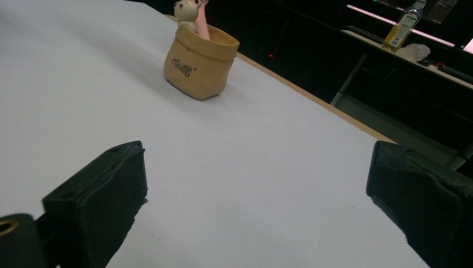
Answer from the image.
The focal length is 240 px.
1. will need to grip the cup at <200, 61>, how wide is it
7.8 cm
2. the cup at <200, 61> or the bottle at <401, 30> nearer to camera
the cup
